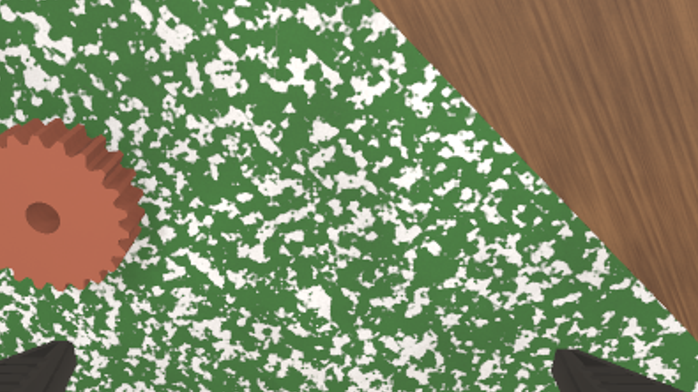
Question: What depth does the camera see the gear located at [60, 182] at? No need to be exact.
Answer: 187mm

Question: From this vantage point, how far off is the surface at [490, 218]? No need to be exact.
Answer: 205mm

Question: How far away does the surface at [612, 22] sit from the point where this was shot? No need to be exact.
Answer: 179mm

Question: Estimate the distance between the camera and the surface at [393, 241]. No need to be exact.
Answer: 210mm

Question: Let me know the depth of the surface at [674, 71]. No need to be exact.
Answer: 184mm

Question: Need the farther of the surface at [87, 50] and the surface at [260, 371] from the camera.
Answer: the surface at [260, 371]

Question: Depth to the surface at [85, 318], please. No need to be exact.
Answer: 228mm

